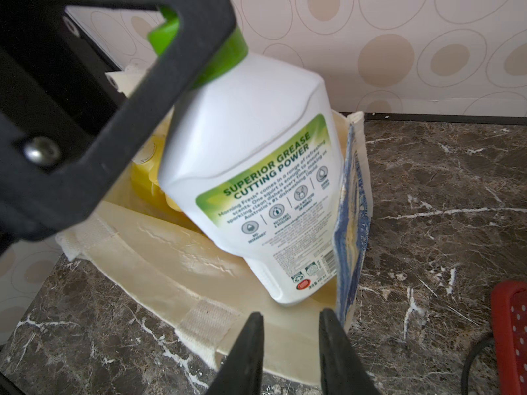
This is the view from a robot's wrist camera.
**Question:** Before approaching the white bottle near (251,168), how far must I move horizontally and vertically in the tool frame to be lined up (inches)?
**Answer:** left 0.6 inches / up 2.3 inches

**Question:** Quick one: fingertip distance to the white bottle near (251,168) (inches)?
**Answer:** 2.5 inches

